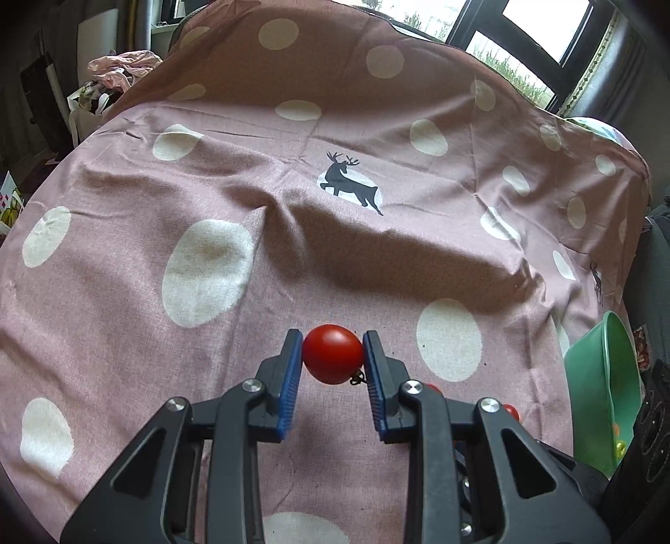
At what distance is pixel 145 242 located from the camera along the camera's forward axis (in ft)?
0.478

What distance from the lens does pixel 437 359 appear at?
16.9 cm

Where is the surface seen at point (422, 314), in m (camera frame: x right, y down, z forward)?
(0.066, 0.031, 0.187)

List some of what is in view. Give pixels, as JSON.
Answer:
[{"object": "green bowl", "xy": [603, 389]}]

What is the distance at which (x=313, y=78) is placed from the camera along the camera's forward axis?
32.0 cm

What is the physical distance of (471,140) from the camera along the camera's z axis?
13.35 inches

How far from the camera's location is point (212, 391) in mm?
95

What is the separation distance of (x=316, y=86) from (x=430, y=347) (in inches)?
15.50

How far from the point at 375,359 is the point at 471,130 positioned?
1.403 feet

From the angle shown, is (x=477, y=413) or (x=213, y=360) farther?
(x=213, y=360)

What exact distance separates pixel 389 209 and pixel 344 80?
0.262 meters

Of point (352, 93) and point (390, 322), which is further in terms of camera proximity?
point (352, 93)

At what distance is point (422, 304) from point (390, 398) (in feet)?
0.424

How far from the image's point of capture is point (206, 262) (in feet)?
0.447

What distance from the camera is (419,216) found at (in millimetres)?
247

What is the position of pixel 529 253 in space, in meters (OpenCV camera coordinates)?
(0.267, -0.028, 0.282)

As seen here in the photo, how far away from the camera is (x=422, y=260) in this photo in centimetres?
18.7

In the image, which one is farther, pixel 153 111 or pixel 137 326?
pixel 153 111
